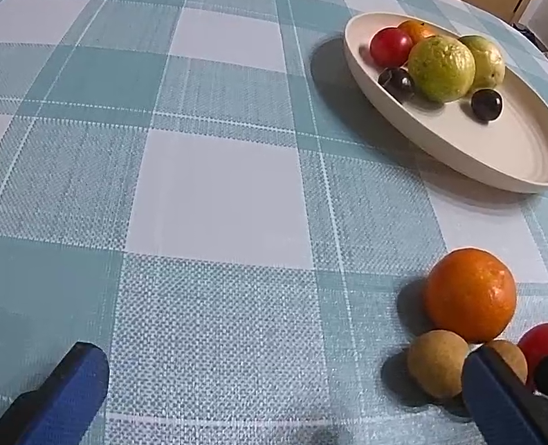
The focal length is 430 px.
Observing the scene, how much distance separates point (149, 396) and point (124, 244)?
6.1 centimetres

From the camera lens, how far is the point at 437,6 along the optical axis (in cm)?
47.4

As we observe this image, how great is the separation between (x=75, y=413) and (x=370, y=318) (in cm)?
11.9

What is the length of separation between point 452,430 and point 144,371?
0.391 ft

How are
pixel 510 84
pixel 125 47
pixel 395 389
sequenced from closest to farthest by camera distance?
pixel 395 389 < pixel 125 47 < pixel 510 84

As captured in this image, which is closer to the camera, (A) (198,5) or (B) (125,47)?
(B) (125,47)

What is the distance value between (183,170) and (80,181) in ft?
0.16

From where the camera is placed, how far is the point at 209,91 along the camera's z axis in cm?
23.2

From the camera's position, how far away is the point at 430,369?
138 millimetres

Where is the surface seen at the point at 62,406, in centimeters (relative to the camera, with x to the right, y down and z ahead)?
(-5.0, 4.3, 8.4)

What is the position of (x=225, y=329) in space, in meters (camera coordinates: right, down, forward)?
(-0.018, 0.039, 0.150)

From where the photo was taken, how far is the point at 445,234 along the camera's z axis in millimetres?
210

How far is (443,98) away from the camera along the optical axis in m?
0.27

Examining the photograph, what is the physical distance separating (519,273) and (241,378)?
16.4cm

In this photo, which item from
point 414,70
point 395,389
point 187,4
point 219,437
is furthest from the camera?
point 187,4

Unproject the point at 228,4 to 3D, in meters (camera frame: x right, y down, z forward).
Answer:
(-0.038, -0.176, 0.312)

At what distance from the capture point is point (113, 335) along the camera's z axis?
137 millimetres

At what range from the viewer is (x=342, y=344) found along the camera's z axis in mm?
158

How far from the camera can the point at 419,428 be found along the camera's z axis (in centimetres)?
14.2

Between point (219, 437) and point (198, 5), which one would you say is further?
point (198, 5)

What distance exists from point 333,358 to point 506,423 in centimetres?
8.0

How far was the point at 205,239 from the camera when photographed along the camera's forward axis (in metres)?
0.17

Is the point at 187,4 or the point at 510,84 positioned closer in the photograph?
the point at 187,4
